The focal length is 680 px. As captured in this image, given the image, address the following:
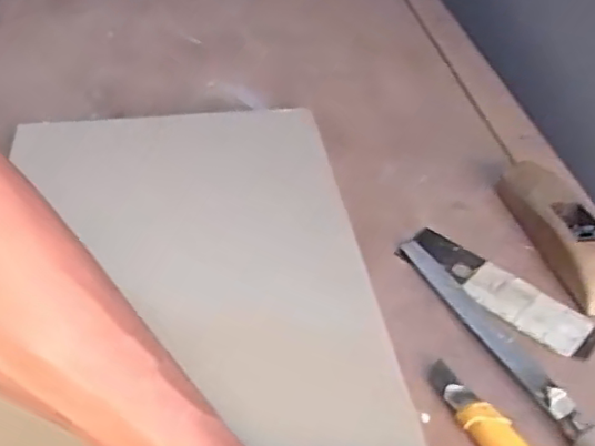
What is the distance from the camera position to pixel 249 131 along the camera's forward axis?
747 mm

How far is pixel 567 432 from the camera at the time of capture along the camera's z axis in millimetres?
465

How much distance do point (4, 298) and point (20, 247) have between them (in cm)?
2.2

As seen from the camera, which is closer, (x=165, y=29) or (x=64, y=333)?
(x=64, y=333)

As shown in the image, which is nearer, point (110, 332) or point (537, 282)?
point (110, 332)

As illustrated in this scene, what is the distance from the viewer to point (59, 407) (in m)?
0.296

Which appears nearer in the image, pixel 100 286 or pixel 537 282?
pixel 100 286

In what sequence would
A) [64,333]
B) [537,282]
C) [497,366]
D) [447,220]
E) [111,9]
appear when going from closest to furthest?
1. [64,333]
2. [497,366]
3. [537,282]
4. [447,220]
5. [111,9]

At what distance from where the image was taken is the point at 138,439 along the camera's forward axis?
1.011 feet

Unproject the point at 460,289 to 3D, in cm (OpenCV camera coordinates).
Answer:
(14.0, 5.7, 58.6)

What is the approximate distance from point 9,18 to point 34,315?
0.824 metres

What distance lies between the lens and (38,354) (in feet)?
0.926

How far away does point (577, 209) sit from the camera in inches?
25.00

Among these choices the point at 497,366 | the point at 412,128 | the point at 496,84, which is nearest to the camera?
the point at 497,366

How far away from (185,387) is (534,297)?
0.356 metres

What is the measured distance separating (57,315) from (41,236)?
3.3 cm

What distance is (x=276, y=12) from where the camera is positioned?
1.102 m

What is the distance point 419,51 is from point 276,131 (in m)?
0.442

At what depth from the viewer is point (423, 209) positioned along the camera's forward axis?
0.667m

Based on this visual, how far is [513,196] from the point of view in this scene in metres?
0.676

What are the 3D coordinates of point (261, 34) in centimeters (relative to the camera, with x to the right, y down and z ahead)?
(-5.7, -29.9, 108.2)

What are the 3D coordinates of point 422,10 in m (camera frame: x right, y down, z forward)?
(0.223, -0.379, 1.213)

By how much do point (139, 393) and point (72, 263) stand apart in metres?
0.067
